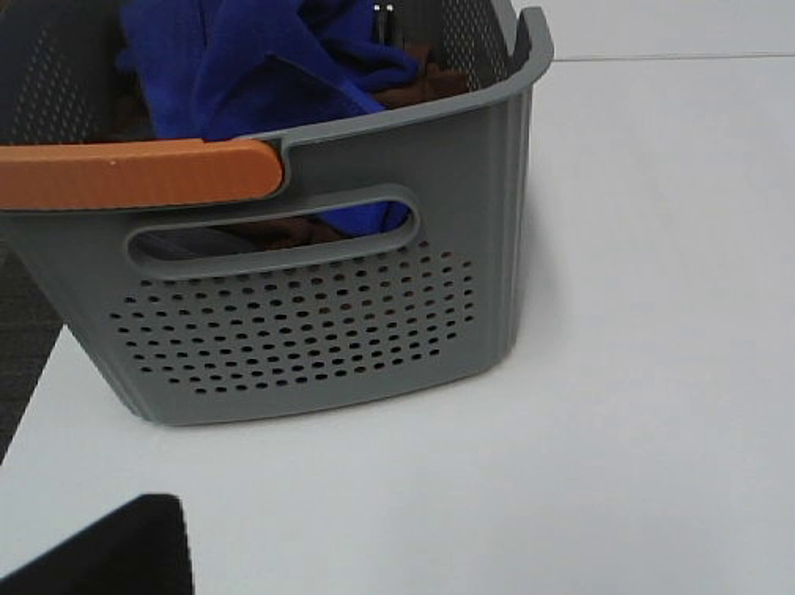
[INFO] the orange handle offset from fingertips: 12.9 cm left, then 3.0 cm up, then 19.2 cm forward
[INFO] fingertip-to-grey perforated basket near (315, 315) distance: 27.3 cm
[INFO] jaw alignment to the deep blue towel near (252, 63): 14.5 cm left, then 6.3 cm up
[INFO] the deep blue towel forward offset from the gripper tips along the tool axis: 40.6 cm
